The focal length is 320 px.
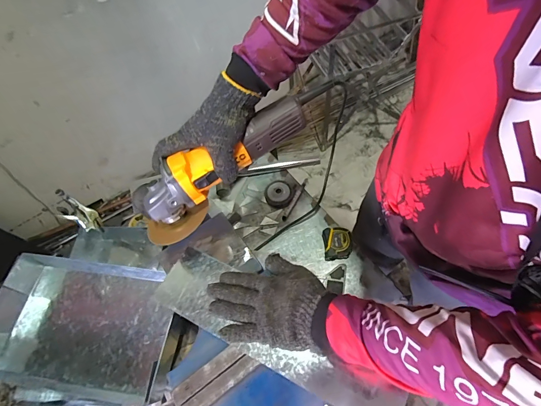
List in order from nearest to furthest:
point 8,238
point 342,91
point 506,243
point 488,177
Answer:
point 488,177 < point 506,243 < point 8,238 < point 342,91

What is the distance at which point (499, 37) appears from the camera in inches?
7.89

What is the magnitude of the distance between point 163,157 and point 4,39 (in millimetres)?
858

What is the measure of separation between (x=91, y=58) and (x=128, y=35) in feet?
0.48

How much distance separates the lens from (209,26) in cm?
125.4

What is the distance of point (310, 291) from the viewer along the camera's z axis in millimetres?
434

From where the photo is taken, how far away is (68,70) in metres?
1.10

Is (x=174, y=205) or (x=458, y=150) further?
(x=174, y=205)

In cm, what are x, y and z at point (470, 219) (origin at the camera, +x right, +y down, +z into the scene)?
(18.0, 1.5, 27.9)

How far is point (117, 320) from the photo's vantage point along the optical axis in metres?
0.69

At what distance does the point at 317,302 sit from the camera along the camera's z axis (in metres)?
0.41

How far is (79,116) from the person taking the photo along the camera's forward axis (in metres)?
1.21

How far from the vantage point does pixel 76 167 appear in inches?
52.89

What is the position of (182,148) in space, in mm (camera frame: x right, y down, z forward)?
(-121, -77, 457)

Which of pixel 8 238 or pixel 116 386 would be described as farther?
pixel 8 238

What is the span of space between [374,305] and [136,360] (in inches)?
20.55

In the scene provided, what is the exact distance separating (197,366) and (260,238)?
15.43 inches

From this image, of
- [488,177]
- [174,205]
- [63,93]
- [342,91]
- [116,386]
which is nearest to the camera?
[488,177]

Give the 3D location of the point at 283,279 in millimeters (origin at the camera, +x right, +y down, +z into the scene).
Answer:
(19, 109, 460)

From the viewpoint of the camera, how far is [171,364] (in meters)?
0.66

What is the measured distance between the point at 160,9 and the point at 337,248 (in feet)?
3.29

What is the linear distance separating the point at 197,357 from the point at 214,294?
3.61 inches

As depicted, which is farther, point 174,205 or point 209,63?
point 209,63
